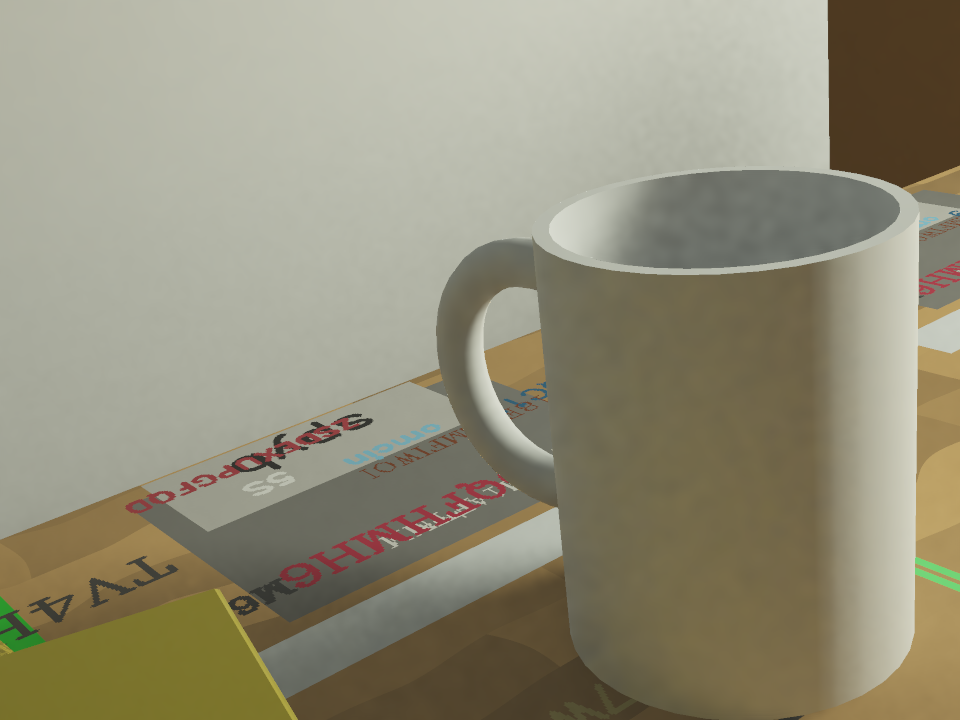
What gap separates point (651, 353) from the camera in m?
0.213

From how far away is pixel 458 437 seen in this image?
0.356 metres

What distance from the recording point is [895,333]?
0.218 metres

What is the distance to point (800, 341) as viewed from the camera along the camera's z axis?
0.208 metres

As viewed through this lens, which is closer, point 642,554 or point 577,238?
point 642,554

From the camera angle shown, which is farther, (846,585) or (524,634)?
(524,634)

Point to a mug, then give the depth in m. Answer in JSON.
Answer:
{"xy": [717, 428], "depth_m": 0.214}

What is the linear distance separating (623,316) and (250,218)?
376mm

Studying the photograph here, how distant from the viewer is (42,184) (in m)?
0.508

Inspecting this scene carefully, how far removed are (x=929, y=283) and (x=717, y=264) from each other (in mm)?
184

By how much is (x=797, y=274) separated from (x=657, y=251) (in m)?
0.064

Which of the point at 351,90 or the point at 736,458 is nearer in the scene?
the point at 736,458

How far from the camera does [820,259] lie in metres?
0.205

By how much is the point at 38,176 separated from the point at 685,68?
34.9 cm

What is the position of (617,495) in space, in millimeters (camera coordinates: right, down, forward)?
(23, 23, 228)

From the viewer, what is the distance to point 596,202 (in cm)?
25.6

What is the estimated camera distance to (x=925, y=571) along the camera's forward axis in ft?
0.891

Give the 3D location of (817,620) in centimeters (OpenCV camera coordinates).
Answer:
(5.7, 4.4, 22.7)
